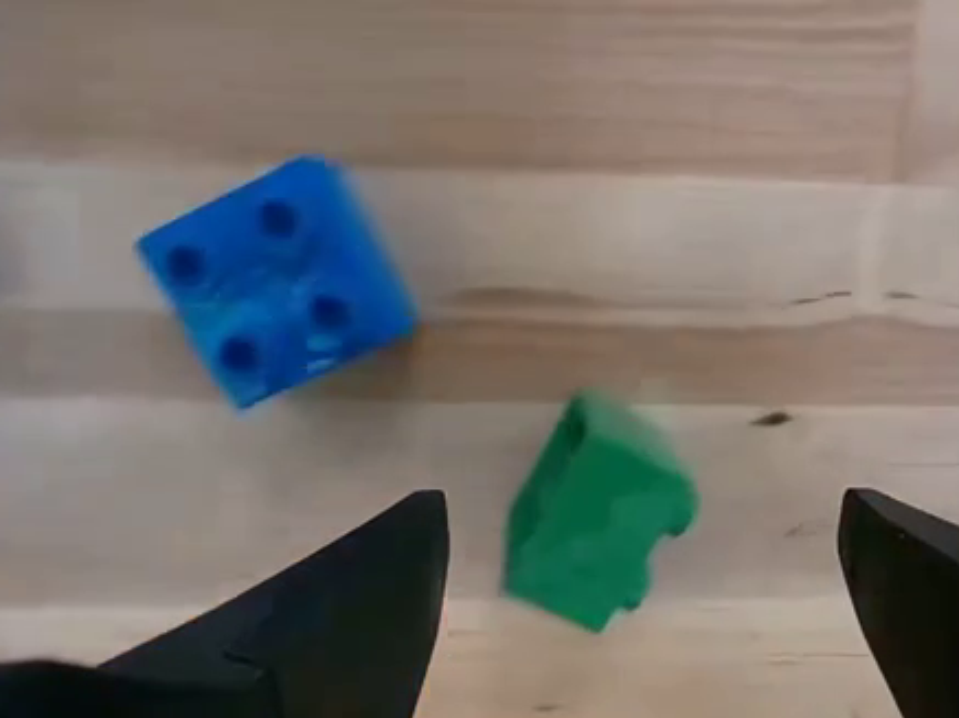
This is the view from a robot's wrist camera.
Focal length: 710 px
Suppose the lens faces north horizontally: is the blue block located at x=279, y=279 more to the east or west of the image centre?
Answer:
west
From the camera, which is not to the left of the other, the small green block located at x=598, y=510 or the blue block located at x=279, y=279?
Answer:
the small green block
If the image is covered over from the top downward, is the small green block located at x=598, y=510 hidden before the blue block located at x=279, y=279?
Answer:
no
